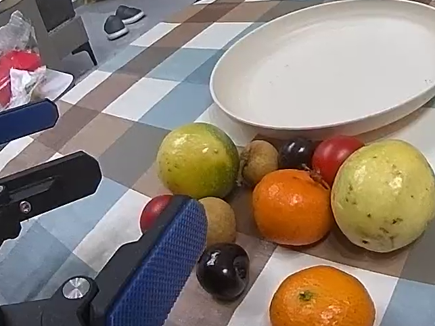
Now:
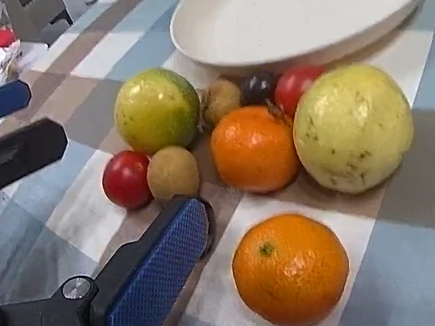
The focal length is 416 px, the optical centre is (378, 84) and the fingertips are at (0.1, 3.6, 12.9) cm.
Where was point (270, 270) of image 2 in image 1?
[309, 314]
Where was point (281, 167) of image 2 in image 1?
[317, 226]
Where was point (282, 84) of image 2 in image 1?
[319, 151]
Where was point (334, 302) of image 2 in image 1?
out of view
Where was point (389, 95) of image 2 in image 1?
[421, 169]
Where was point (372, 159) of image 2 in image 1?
[402, 225]
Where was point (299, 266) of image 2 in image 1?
[334, 311]
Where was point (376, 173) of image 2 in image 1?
[404, 237]
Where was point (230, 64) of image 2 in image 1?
[269, 126]
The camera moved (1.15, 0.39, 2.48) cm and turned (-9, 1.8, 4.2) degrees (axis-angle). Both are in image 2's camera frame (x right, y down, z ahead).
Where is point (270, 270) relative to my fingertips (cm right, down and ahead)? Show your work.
Same point in image 1: (309, 314)
Lens distortion: too large to triangulate
Depth ≈ 13.1 cm
Right of the camera ≈ -3.8 cm
Down from the camera ≈ 6.5 cm
From the fingertips = (right, down, depth) - fingertips = (-3.8, 6.5, 13.1) - (0.1, 3.6, 12.9) = (-3.9, 2.9, 0.2) cm
Between the fingers? no
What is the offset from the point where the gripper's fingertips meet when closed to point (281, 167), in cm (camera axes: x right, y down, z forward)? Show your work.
Same point in image 1: (317, 226)
Lens distortion: small
With the camera's turn undone = (317, 226) rotated by (9, -1.8, -4.2) degrees = (314, 161)
Shift in x = 314 - 281 = 33 px
Pixels from centre = 314 - 378 = -64 px
Depth = (focal length × move right - pixels from centre × move ahead) / shift = (416 × 1.15 - (-64) × 2.48) / 33 = (478.4 - (-158.72)) / 33 = 637.12 / 33 = 19.3 cm
Right of the camera ≈ -4.7 cm
Down from the camera ≈ 4.0 cm
From the fingertips = (right, down, depth) - fingertips = (-4.7, 4.0, 19.3) - (0.1, 3.6, 12.9) = (-4.8, 0.4, 6.4) cm
Between the fingers? no
